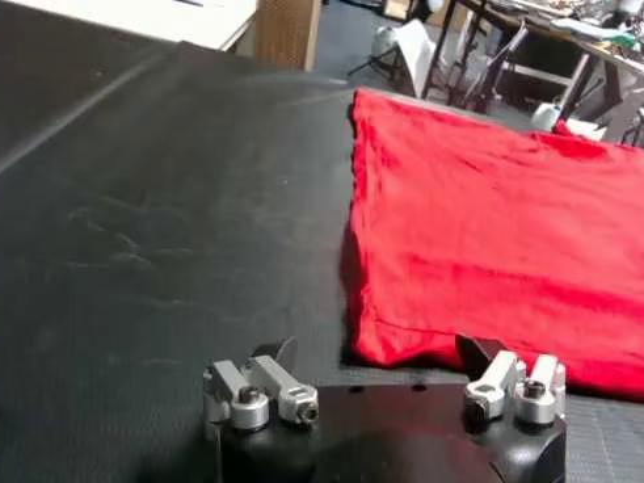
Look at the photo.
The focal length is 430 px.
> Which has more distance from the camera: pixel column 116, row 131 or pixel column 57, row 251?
Pixel column 116, row 131
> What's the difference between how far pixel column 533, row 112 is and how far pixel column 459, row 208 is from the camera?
~3070 millimeters
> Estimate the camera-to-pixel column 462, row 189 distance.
~403 millimeters
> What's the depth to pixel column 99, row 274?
~244 millimeters
